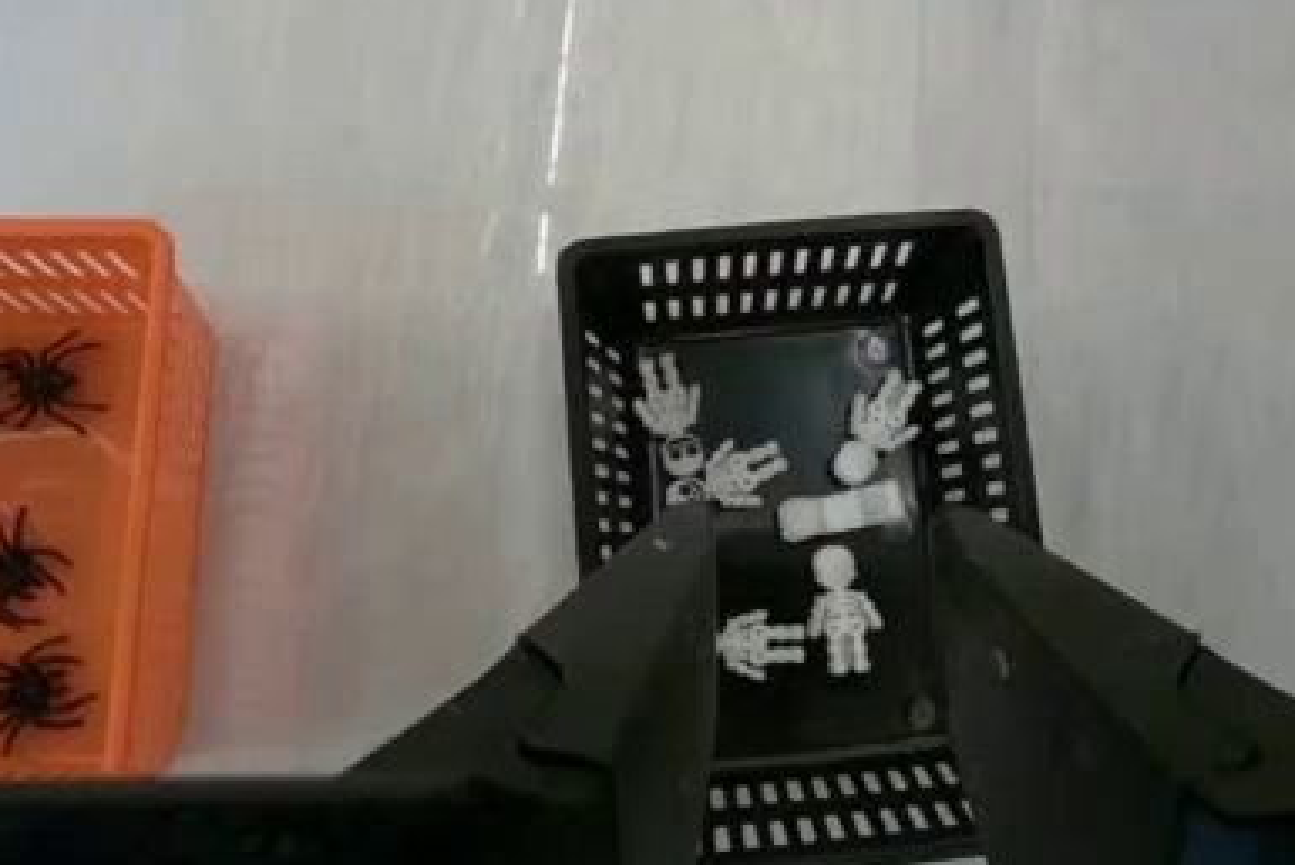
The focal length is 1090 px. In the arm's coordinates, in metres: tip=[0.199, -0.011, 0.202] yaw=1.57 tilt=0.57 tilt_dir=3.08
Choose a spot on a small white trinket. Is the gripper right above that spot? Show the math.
Small white trinket: pixel (842, 617)
Where the gripper would land: (742, 587)
Gap right in the image ≈ 0.027 m
Gap up in the image ≈ -0.009 m
Image right, in the arm's axes = (cos(yaw), sin(yaw)) = (cos(1.57), sin(1.57)) = (0.001, 1.000)
Image up, in the arm's axes = (-sin(yaw), cos(yaw)) = (-1.000, 0.001)
Move = gap right · image right + gap up · image up = 0.027 · (0.001, 1.000) + (-0.009) · (-1.000, 0.001) = (0.009, 0.027) m
Target = tip + move = (0.199, -0.011) + (0.009, 0.027) = (0.208, 0.016) m
Distance to move = √(0.009² + 0.027²) = 0.028 m
Lined up (within 0.02 m)? 0.028 ≥ 0.02, so no
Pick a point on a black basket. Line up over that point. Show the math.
Black basket: pixel (792, 307)
Where the gripper would land: (742, 587)
Gap right in the image ≈ 0.015 m
Gap up in the image ≈ 0.078 m
Image right, in the arm's axes = (cos(yaw), sin(yaw)) = (cos(1.57), sin(1.57)) = (0.001, 1.000)
Image up, in the arm's axes = (-sin(yaw), cos(yaw)) = (-1.000, 0.001)
Move = gap right · image right + gap up · image up = 0.015 · (0.001, 1.000) + 0.078 · (-1.000, 0.001) = (-0.078, 0.015) m
Target = tip + move = (0.199, -0.011) + (-0.078, 0.015) = (0.121, 0.004) m
Distance to move = √((-0.078)² + 0.015²) = 0.079 m
Lined up already (within 0.02 m)? 0.079 ≥ 0.02, so no
